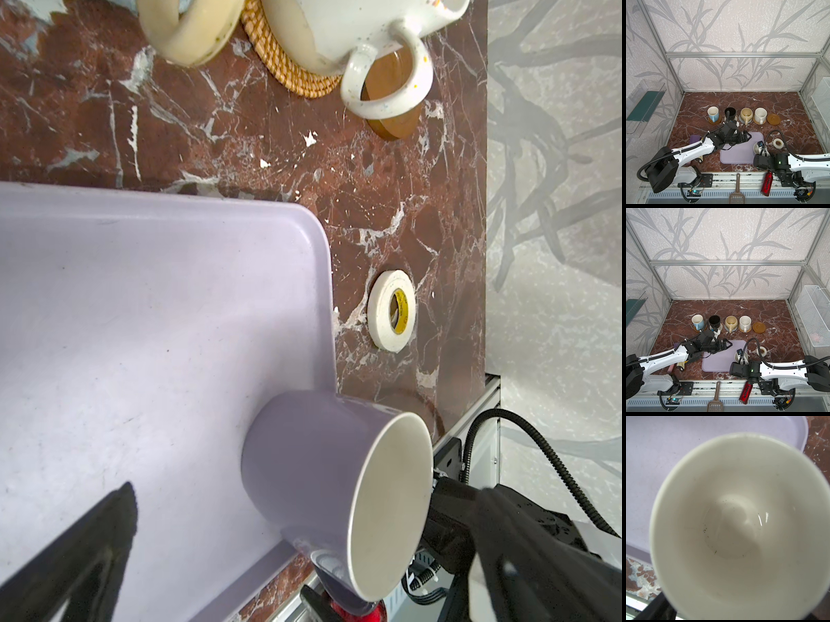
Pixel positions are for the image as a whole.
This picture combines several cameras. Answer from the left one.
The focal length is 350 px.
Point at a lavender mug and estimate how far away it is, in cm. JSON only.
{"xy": [301, 464], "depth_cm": 18.1}
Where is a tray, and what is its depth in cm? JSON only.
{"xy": [22, 322], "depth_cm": 13.6}
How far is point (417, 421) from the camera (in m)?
0.195
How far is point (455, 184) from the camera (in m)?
0.450
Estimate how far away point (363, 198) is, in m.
0.303
